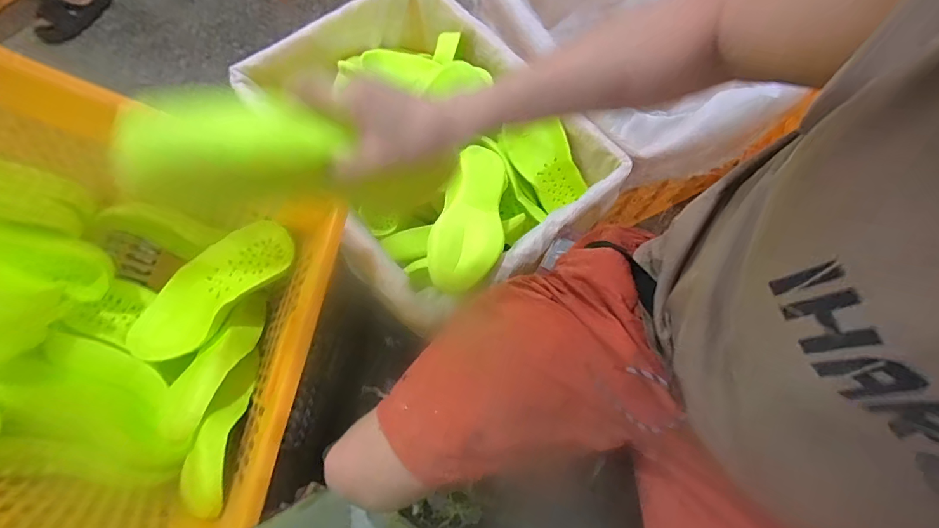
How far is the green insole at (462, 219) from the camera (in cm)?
69.9
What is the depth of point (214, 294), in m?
0.676
